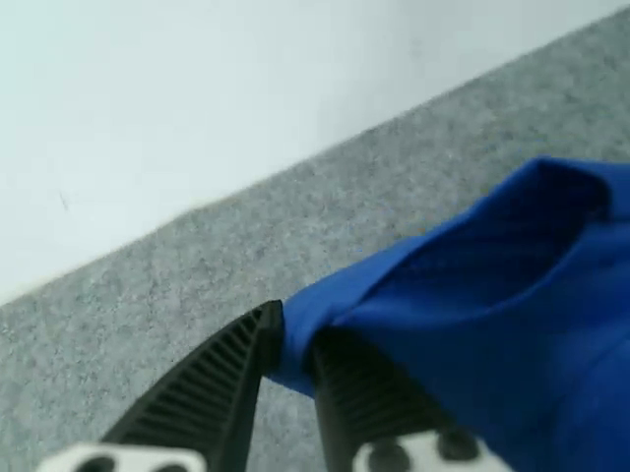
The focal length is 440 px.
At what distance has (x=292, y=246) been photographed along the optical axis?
0.26 m

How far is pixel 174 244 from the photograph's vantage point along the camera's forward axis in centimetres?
29.8

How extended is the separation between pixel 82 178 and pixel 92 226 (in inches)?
1.89

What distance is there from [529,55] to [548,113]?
48mm

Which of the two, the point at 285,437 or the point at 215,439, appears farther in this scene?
the point at 285,437

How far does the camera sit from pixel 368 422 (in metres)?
0.09

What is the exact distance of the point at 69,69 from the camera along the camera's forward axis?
0.23 metres

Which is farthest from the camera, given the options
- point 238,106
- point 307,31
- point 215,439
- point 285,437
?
point 238,106

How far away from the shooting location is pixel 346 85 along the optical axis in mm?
273

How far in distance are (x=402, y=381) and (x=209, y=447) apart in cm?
4.2

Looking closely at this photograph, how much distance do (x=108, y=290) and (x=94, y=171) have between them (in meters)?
0.08

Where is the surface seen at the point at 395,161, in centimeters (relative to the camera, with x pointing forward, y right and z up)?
(26.0, 4.8, 4.4)

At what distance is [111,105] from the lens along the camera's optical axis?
253 mm

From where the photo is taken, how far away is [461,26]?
257 millimetres

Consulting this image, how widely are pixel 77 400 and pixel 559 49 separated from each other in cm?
34.9

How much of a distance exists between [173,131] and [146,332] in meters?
0.12

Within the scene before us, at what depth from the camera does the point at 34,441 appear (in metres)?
0.27

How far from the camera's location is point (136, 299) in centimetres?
28.7

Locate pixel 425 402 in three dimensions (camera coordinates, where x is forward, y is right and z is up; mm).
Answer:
(88, 22, -33)

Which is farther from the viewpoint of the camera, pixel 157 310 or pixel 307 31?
pixel 157 310

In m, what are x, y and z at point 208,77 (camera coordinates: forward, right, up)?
(0.251, -0.059, 0.090)

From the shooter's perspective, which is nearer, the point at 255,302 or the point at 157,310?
the point at 255,302

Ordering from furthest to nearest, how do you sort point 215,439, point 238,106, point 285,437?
point 238,106 → point 285,437 → point 215,439
